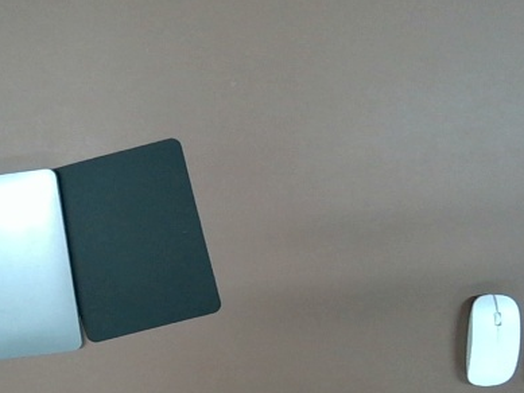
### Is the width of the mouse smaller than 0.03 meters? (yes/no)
No.

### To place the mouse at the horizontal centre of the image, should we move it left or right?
Left.

